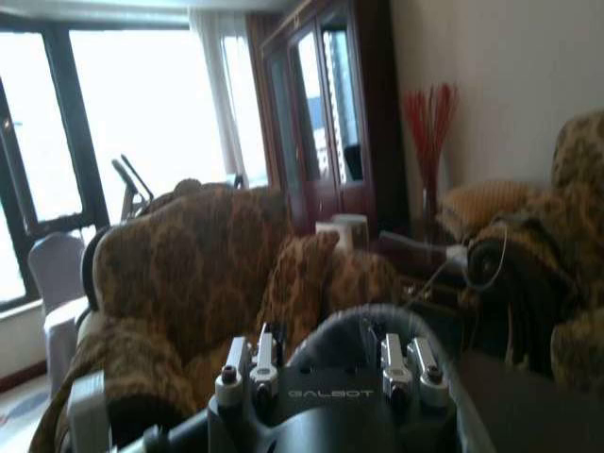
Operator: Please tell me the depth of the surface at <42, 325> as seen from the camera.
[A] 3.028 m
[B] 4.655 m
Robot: A
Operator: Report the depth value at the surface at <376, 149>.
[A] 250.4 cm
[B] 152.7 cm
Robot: A
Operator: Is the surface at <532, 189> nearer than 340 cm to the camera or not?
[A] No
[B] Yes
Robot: B
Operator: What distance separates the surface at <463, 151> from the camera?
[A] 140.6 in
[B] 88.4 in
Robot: B
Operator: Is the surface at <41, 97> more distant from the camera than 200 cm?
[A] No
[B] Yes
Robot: B
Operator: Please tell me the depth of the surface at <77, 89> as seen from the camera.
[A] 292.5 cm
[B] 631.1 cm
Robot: A
